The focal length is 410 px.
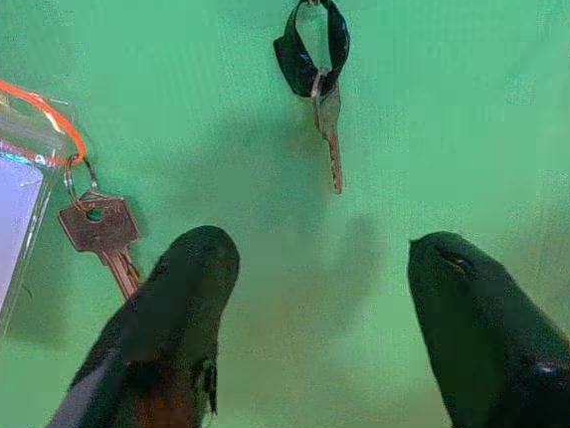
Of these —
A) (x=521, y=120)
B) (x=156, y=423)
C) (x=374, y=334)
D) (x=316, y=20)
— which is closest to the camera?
(x=156, y=423)

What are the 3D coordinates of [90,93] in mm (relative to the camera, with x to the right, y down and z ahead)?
(-63, -39, 131)

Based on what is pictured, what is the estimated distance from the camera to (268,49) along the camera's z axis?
12.9 centimetres

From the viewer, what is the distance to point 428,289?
0.091 m

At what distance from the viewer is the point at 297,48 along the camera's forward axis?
122mm

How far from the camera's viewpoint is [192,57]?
0.128 meters

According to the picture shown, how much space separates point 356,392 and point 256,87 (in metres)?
0.175

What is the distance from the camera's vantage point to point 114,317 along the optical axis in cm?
7.3

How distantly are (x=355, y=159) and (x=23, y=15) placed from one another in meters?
0.115

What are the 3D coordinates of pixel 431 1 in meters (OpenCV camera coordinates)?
(0.046, -0.067, 0.126)

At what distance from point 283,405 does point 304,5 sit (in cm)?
19.9

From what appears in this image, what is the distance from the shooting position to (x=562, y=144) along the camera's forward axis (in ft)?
0.514

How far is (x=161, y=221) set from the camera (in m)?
0.157

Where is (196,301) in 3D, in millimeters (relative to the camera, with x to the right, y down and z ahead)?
(-16, 16, 74)

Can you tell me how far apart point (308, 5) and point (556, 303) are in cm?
18.7

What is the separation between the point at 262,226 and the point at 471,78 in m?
0.093

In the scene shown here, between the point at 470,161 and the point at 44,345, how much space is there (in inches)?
7.84

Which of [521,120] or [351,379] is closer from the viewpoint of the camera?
[521,120]

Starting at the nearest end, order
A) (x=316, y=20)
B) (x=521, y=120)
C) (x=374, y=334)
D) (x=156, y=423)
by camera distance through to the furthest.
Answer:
(x=156, y=423) < (x=316, y=20) < (x=521, y=120) < (x=374, y=334)

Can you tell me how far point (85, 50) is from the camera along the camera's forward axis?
0.124m

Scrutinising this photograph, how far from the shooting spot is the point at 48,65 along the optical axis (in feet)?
0.410

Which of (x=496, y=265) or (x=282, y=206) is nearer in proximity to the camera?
(x=496, y=265)

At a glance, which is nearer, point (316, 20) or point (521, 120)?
point (316, 20)
